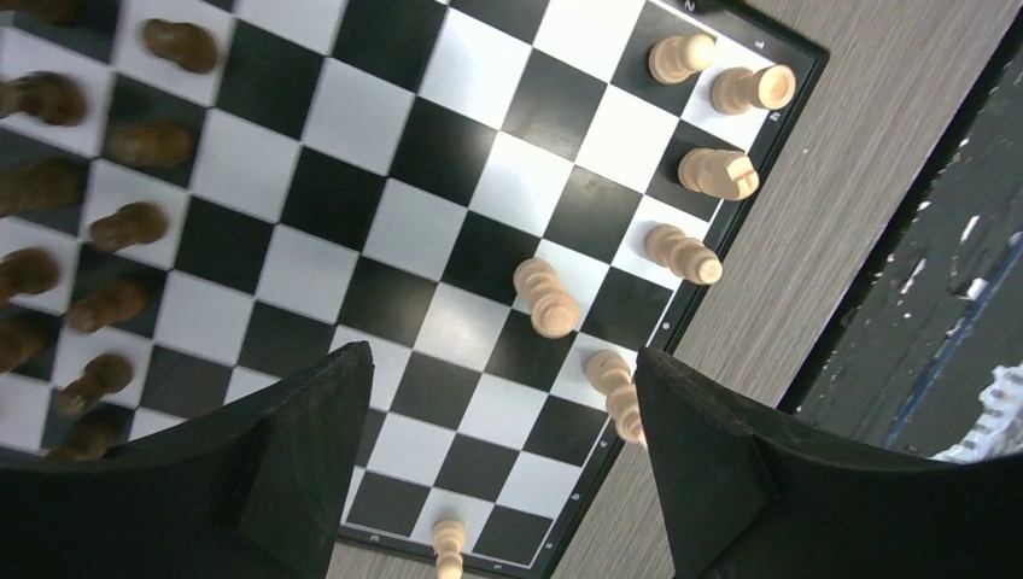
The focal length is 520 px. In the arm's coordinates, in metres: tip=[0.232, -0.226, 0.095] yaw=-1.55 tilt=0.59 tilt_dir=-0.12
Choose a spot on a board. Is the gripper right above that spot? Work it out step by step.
Board: at (442, 139)
Going straight down, the gripper lands at: (487, 288)
Gap right in the picture ≈ -0.016 m
Gap up in the picture ≈ 0.058 m
Picture right, in the arm's axes = (cos(yaw), sin(yaw)) = (cos(-1.55), sin(-1.55)) = (0.021, -1.000)
Picture up, in the arm's axes = (-sin(yaw), cos(yaw)) = (1.000, 0.021)
Move = gap right * picture right + gap up * picture up = -0.016 * (0.021, -1.000) + 0.058 * (1.000, 0.021) = (0.058, 0.017) m
Target = tip + move = (0.232, -0.226) + (0.058, 0.017) = (0.290, -0.209) m
Distance to move = sqrt(0.058^2 + 0.017^2) = 0.060 m
Lined up (within 0.02 m)? 0.060 >= 0.02, so no
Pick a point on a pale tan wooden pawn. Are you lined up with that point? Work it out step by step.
Pale tan wooden pawn: at (676, 250)
Going straight down, the gripper lands at: (487, 288)
Gap right in the picture ≈ 0.068 m
Gap up in the picture ≈ 0.020 m
Picture right, in the arm's axes = (cos(yaw), sin(yaw)) = (cos(-1.55), sin(-1.55)) = (0.021, -1.000)
Picture up, in the arm's axes = (-sin(yaw), cos(yaw)) = (1.000, 0.021)
Move = gap right * picture right + gap up * picture up = 0.068 * (0.021, -1.000) + 0.020 * (1.000, 0.021) = (0.021, -0.068) m
Target = tip + move = (0.232, -0.226) + (0.021, -0.068) = (0.253, -0.294) m
Distance to move = sqrt(0.021^2 + (-0.068)^2) = 0.071 m
Lined up (within 0.02 m)? 0.071 >= 0.02, so no
